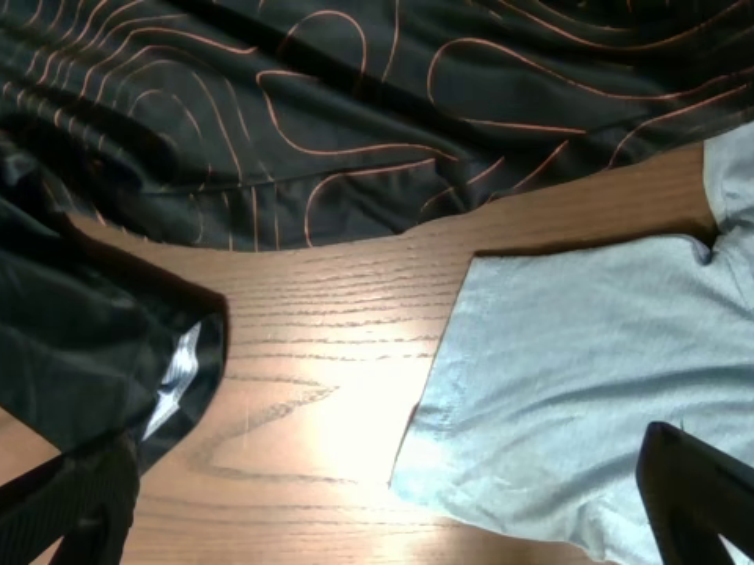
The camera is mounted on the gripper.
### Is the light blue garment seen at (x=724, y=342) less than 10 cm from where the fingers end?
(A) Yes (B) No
B

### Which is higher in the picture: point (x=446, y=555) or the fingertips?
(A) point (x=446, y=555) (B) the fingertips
B

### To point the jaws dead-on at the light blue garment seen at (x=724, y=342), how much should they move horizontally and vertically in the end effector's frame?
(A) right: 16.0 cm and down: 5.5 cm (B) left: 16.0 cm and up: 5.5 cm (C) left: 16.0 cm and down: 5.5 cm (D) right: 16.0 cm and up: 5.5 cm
A

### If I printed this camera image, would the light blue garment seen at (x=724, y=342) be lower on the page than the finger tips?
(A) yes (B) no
B

